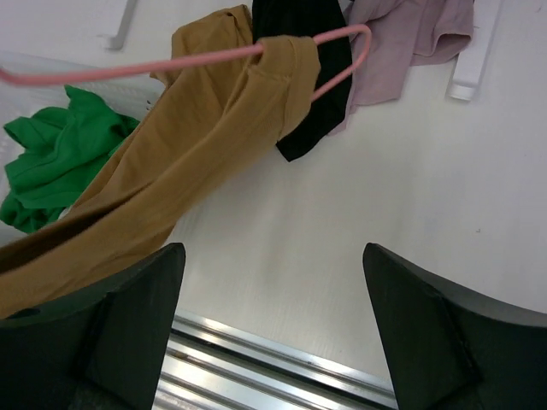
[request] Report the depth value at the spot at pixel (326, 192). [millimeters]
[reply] Roughly 420 millimeters from the viewpoint.
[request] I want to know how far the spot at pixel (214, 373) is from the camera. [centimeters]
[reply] Close to 40.3 centimeters.
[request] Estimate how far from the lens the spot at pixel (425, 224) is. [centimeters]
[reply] Its depth is about 39.0 centimeters.
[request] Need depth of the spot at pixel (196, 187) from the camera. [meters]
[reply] It's about 0.223 meters away.
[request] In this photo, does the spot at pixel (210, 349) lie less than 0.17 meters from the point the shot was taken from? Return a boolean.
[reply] false
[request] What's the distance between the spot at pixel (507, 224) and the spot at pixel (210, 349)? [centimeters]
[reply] Around 37.8 centimeters, point to point.
